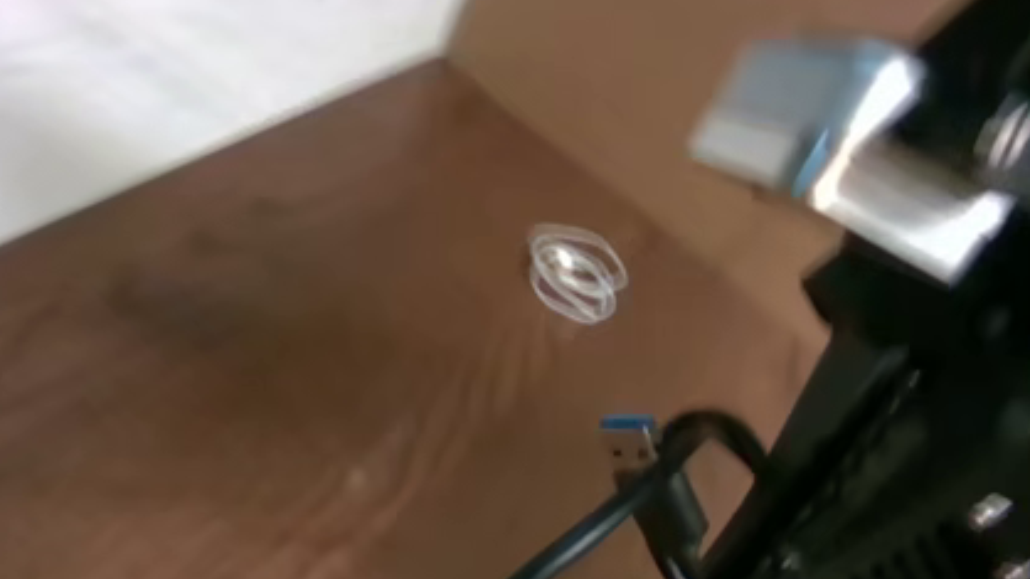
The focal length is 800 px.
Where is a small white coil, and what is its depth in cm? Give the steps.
Position in the image: (575, 264)
Edge pixels: (531, 253), (616, 291)
Apparent size = √((616 − 531)² + (291 − 253)²) = 93 px
True size ≈ 9.8 cm
Depth = focal length × true size ÷ apparent size = 800 × 9.8 ÷ 93 = 84.3 cm
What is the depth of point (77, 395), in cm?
54.1
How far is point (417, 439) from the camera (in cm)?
62.1
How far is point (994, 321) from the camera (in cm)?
15.4
